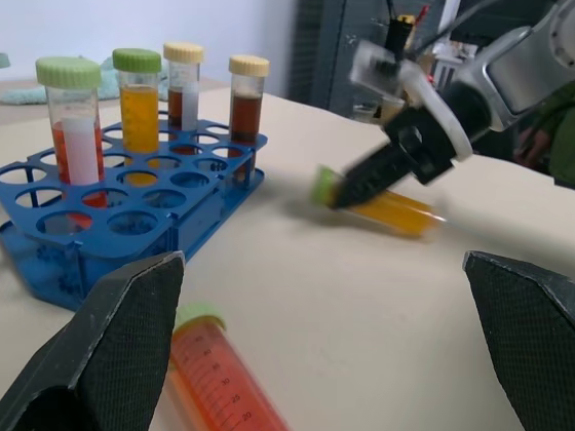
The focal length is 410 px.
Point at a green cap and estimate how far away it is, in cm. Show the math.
Pixel: (130, 60)
Edges: (113, 60), (160, 60)
Size in pixels = 160 − 113 = 47 px
Real size ≈ 3.3 cm
Depth = focal length × real size ÷ size in pixels = 410 × 3.3 ÷ 47 = 28.8 cm
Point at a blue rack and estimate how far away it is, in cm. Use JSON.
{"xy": [63, 241], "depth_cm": 20.8}
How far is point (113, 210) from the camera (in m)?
0.241
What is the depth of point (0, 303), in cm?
22.4
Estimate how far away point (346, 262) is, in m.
0.307
